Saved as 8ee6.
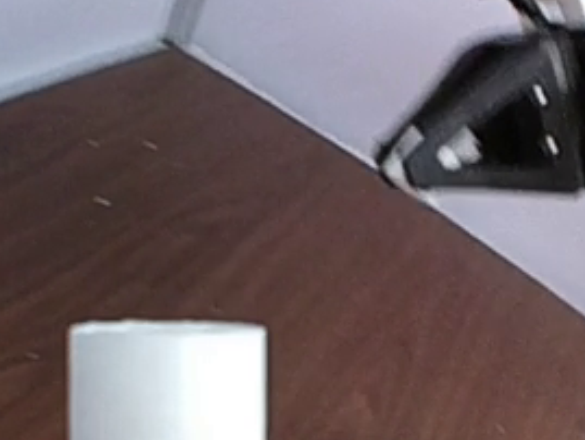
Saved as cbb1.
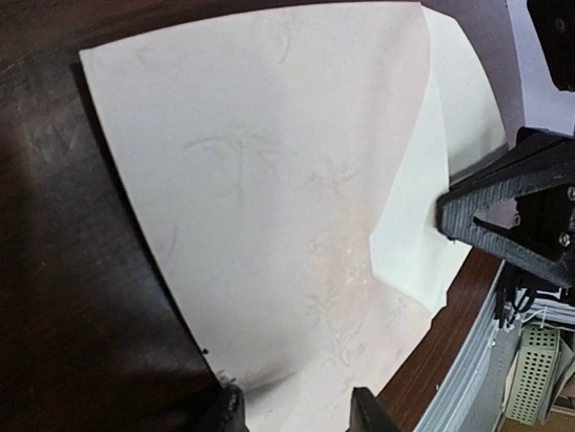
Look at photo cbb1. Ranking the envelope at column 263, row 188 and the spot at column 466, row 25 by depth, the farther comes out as the spot at column 466, row 25.
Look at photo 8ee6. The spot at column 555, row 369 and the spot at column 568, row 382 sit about 0.018 metres from each other.
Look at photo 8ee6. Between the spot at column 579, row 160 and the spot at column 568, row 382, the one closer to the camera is the spot at column 579, row 160.
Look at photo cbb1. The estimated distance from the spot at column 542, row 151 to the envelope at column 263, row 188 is 0.121 metres.
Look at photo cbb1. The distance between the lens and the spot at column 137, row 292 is 0.073 metres.
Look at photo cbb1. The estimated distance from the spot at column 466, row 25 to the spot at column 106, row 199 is 0.275 metres.
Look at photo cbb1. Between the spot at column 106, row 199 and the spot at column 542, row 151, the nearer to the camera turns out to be the spot at column 106, row 199.
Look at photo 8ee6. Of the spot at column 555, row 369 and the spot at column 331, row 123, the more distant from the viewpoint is the spot at column 331, row 123.
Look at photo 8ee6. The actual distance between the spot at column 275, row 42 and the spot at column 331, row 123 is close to 0.121 metres.
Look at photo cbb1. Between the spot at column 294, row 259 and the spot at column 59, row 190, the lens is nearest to the spot at column 59, row 190.
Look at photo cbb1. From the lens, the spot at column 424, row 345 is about 0.195 metres away.
